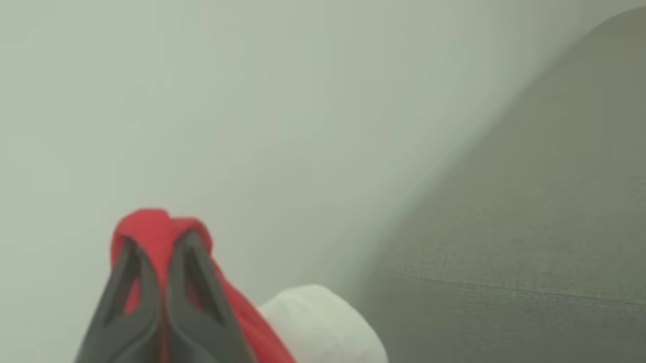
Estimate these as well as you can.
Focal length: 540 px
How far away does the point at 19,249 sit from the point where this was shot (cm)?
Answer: around 36.9 centimetres
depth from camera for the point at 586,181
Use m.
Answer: around 0.620 metres
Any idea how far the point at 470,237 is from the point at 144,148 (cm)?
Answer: around 34.1 centimetres
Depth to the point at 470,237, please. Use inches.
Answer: around 23.6 inches
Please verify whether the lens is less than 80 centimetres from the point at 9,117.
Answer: yep
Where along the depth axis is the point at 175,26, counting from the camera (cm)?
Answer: around 47.2 centimetres
